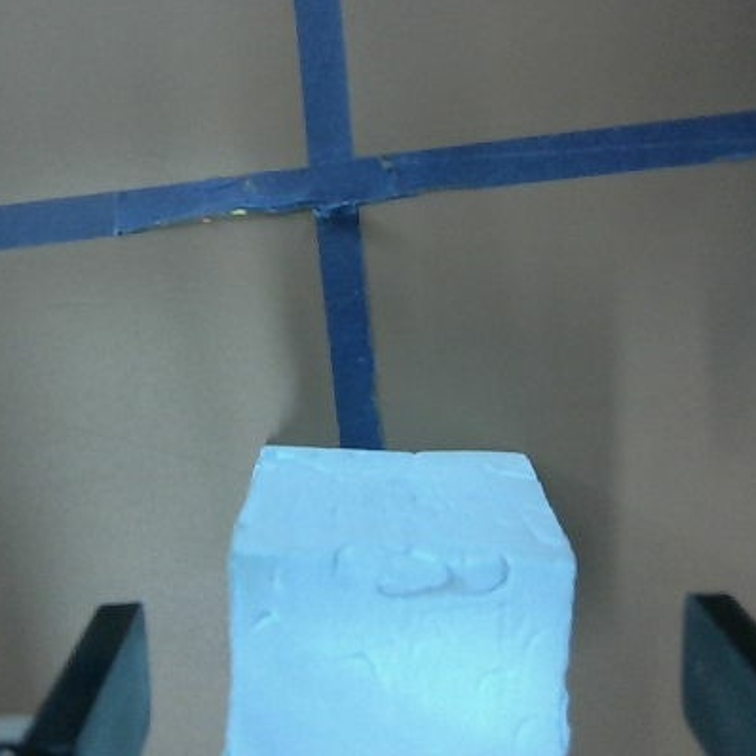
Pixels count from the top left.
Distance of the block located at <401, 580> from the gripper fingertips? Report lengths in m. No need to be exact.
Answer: 0.02
